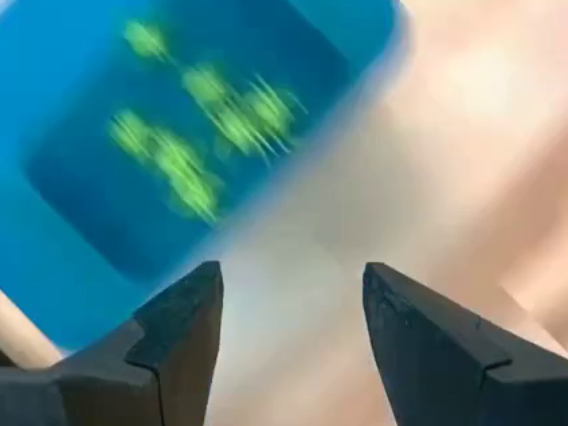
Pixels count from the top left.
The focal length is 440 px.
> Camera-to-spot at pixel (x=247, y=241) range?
23.1 cm.
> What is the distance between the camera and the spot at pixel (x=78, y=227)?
Somewhere near 23.3 cm.
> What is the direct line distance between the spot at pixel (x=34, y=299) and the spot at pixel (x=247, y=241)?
That's roughly 10.4 cm.
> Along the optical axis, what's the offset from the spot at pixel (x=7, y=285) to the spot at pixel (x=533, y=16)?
By about 4.4 cm.
